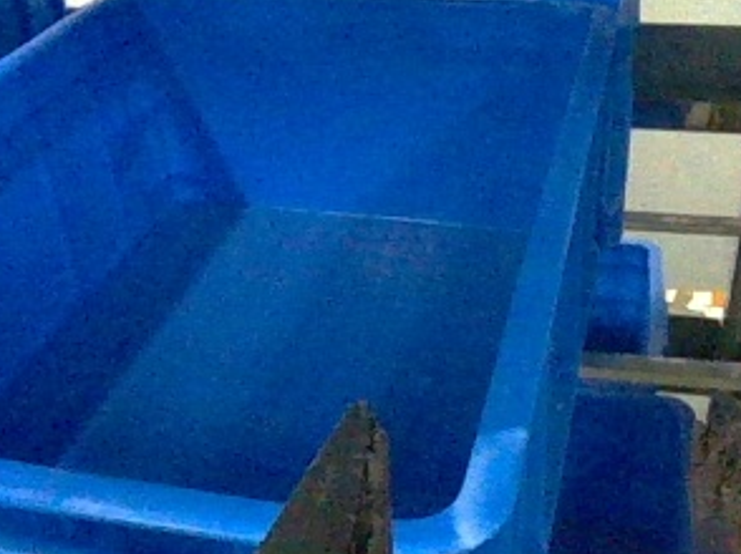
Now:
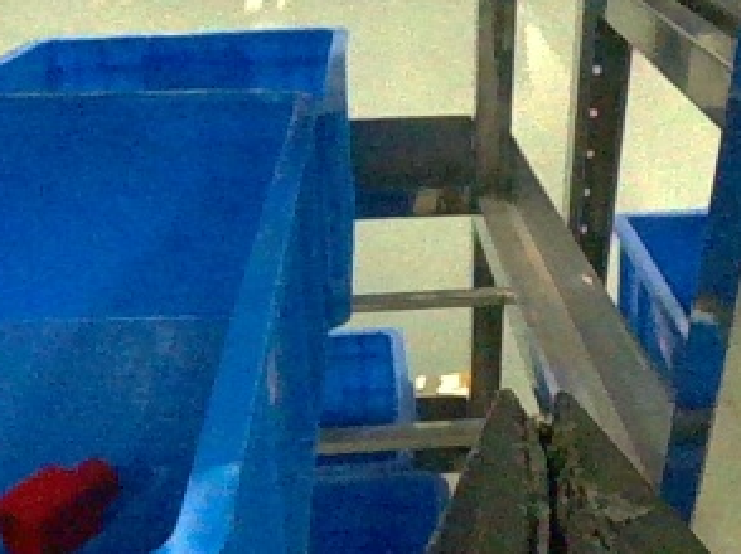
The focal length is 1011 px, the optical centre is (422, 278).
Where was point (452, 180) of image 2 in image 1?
[737, 95]
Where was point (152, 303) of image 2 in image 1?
[424, 206]
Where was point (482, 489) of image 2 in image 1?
on the gripper
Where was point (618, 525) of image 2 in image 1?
on the gripper
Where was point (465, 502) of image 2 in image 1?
on the gripper
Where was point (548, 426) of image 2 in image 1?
on the gripper
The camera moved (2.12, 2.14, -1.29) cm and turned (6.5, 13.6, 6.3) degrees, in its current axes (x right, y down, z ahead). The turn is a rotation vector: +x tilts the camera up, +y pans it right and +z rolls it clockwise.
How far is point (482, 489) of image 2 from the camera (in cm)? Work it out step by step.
In image 1: it moves with the camera, so can't triangulate
Depth ≈ 8.2 cm
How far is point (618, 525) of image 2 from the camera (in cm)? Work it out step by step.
In image 1: it moves with the camera, so can't triangulate
Depth ≈ 7.8 cm
